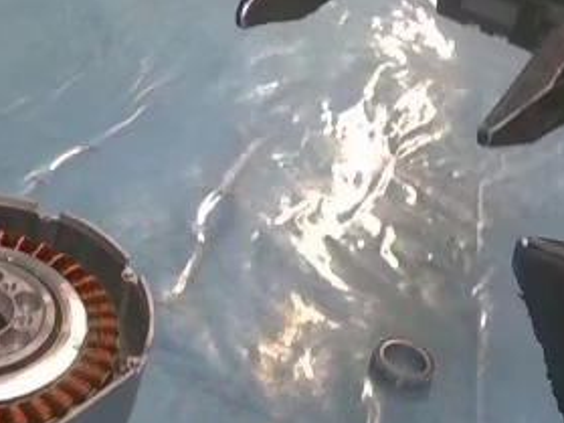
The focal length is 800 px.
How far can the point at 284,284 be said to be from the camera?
0.957ft

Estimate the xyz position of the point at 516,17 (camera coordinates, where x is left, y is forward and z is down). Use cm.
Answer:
(-6.9, 24.9, -5.8)

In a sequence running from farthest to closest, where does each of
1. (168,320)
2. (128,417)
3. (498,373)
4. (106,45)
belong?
(106,45), (498,373), (168,320), (128,417)

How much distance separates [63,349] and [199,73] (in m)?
0.258

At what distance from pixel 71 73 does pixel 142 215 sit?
0.123m

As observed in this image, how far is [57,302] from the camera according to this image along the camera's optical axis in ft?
0.682

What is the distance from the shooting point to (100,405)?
181mm

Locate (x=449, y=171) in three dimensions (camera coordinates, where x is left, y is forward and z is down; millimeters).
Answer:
(-82, 412, -20)

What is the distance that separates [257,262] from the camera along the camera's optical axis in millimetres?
298

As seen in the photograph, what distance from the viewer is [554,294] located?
3.92 inches

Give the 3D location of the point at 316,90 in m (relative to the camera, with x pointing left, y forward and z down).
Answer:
(-0.018, 0.453, -0.068)

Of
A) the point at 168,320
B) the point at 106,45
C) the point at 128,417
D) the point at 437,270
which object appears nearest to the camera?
the point at 128,417

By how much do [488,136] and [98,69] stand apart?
0.258 metres

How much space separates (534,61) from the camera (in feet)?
0.658

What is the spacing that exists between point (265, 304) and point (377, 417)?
2.11 inches

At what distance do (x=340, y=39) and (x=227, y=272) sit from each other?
0.956 feet

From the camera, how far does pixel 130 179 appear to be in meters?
0.322

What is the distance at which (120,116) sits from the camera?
1.198 feet

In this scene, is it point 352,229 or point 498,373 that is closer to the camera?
point 498,373

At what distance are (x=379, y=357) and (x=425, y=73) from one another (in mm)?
293

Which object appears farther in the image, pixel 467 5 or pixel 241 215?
pixel 241 215

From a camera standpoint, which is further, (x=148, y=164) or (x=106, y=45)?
(x=106, y=45)

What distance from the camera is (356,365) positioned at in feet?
0.878
